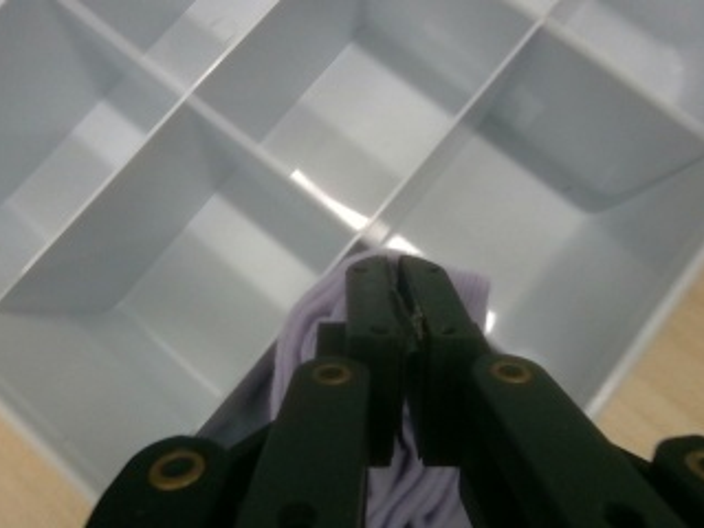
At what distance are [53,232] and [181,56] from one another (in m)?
0.085

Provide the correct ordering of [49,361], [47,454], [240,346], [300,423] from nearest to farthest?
[300,423] → [47,454] → [49,361] → [240,346]

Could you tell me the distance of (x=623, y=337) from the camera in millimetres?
103

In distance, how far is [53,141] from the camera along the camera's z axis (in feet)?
0.598

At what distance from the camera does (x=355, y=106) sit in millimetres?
187

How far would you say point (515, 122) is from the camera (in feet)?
0.576

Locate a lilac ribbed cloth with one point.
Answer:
(465, 298)

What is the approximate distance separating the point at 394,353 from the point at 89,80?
16.7 cm

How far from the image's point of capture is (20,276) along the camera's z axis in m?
0.121

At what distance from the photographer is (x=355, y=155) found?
0.184 metres

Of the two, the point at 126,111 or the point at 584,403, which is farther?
the point at 126,111

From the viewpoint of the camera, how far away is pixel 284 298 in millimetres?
175

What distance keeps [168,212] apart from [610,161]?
5.86 inches

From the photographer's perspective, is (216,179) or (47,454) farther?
(216,179)

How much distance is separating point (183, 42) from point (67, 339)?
12.5cm

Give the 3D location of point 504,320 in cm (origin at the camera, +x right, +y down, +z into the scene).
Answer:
(5.5, 2.0, 17.4)

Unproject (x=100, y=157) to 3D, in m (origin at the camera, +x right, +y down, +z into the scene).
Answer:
(-0.099, -0.042, 0.185)

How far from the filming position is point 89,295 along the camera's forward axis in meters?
0.155
